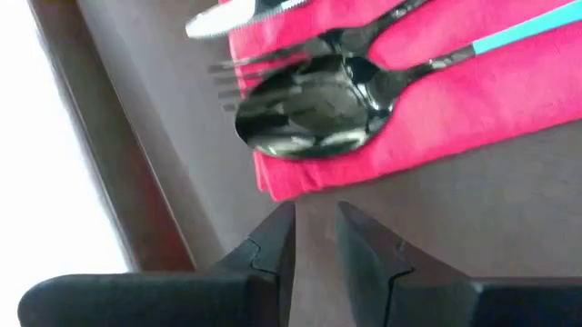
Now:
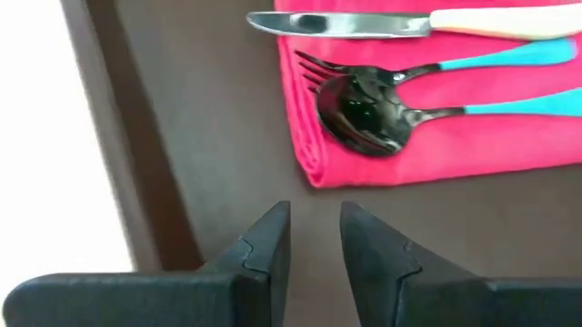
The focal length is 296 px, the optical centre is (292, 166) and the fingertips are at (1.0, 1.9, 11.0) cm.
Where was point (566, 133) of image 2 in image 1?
out of view
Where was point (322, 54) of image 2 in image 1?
[265, 44]
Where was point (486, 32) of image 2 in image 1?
out of view
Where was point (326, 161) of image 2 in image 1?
[269, 178]
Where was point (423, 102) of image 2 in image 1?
[409, 55]
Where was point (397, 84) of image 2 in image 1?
[368, 43]
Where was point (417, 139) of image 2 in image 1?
[402, 111]
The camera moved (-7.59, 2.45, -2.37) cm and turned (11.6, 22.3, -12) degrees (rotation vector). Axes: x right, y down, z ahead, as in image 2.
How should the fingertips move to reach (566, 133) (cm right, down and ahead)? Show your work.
In image 1: out of view, so can't triangulate
Depth ≈ 17.0 cm
Right of the camera ≈ 15.9 cm
Down from the camera ≈ -1.9 cm
Offset = (right, down, depth) − fingertips = (15.9, -1.9, 17.0) − (1.0, 1.9, 11.0) = (14.9, -3.8, 6.0) cm
Would the fingertips close on that exact spot? no
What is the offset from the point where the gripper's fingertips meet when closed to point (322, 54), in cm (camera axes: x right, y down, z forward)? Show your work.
In image 1: (265, 44)
Lens distortion: small
Without the rotation = (265, 44) rotated by (-11.6, -22.3, 12) degrees = (167, 86)
Disparity in x = 167 − 322 = -155 px
Pixels from centre = 167 − 292 = -125 px
Depth = (focal length × move right − pixels from centre × move ahead) / disparity = (296 × (-7.59) − (-125) × (-2.37)) / (-155) = (-2246.64 − 296.25) / (-155) = -2542.89 / (-155) = 16.4 cm
Right of the camera = (x − centre x) × depth / focal length = (322 − 292) × 16.4 / 296 = 1.7 cm
Down from the camera = (y − centre y) × depth / focal length = (54 − 166) × 16.4 / 296 = -6.2 cm
Offset = (right, down, depth) − fingertips = (1.7, -6.2, 16.4) − (1.0, 1.9, 11.0) = (0.7, -8.1, 5.4) cm
Would the fingertips close on that exact spot? no
